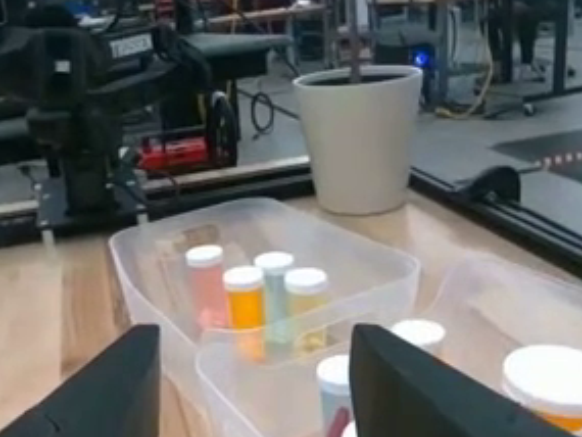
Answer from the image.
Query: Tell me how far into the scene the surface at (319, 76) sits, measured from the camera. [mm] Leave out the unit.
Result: 763
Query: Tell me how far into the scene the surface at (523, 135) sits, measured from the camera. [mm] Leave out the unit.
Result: 4253
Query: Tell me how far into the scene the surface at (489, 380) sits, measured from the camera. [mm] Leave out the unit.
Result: 429
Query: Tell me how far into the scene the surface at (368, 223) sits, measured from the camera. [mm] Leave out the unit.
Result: 708
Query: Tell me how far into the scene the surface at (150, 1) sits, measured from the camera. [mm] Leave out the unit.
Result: 1056
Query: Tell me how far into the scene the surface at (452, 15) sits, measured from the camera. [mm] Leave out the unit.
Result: 4885
